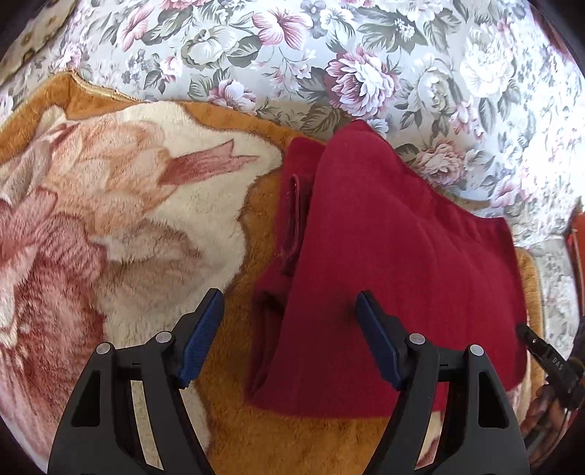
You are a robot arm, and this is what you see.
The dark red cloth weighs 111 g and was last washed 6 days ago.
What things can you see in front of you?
I can see a piece of folded dark red cloth, a plush patterned cover, a floral fabric and black gripper fingers.
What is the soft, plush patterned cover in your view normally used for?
Keeping warm or covering a bed
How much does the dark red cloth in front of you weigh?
111 g
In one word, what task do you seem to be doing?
Folding
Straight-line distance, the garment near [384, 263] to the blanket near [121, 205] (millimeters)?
197 mm
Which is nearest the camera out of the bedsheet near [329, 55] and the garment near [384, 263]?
the garment
